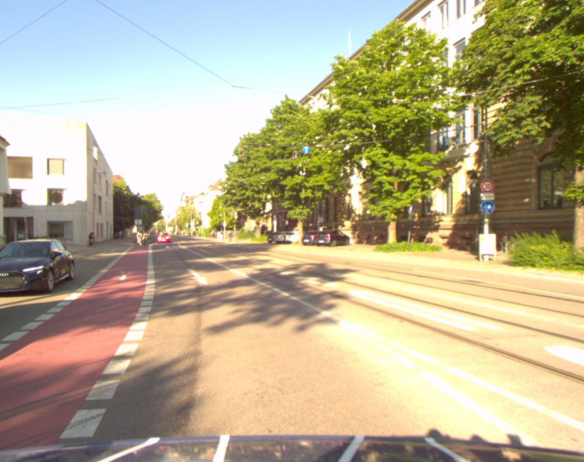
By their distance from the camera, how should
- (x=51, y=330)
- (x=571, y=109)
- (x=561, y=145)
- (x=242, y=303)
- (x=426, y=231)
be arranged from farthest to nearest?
(x=426, y=231)
(x=561, y=145)
(x=571, y=109)
(x=242, y=303)
(x=51, y=330)

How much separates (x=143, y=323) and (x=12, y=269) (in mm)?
4657

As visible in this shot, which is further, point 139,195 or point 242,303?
point 139,195

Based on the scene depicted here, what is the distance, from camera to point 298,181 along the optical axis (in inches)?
1508

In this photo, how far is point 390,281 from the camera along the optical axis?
512 inches

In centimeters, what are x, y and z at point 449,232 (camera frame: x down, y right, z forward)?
(13, 1083, 3091)

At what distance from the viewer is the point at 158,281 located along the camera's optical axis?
41.5ft

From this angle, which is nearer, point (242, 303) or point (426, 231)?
point (242, 303)

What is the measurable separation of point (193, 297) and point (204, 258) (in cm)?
1266

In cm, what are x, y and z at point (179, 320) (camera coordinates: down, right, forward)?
(171, -220, 732)

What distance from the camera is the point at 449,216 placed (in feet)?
102

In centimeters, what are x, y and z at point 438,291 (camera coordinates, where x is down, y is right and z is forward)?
(159, 365, 1116)

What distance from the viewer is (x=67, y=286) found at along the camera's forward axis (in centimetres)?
1147

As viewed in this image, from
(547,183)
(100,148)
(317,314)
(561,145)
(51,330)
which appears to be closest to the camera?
(51,330)

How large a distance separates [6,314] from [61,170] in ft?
127

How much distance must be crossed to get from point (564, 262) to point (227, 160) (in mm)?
47938

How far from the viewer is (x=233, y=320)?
738cm

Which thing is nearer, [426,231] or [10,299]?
[10,299]

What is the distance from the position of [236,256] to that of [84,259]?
9272mm

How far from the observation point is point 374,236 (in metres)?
39.8

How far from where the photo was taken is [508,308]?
9062mm

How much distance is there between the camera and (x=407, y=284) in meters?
12.5

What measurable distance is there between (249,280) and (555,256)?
11.9m
